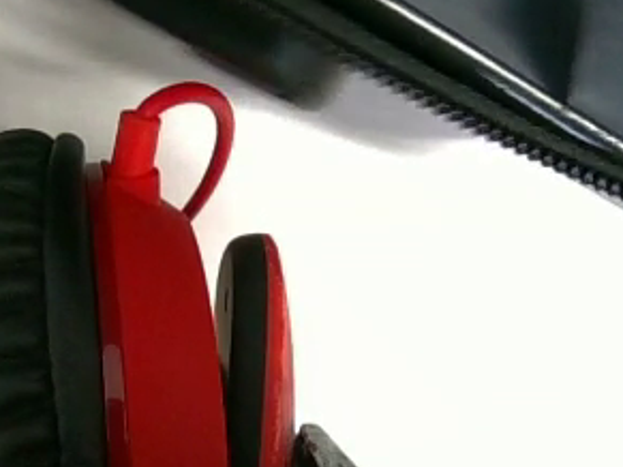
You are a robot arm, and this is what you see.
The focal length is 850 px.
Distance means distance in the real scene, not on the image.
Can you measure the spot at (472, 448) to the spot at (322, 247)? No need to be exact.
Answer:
approximately 7cm
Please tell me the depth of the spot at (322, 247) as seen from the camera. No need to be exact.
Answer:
approximately 22cm
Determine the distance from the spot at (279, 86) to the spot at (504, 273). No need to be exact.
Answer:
approximately 8cm
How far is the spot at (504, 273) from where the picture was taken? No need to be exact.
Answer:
approximately 23cm
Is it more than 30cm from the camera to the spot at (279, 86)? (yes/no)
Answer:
no
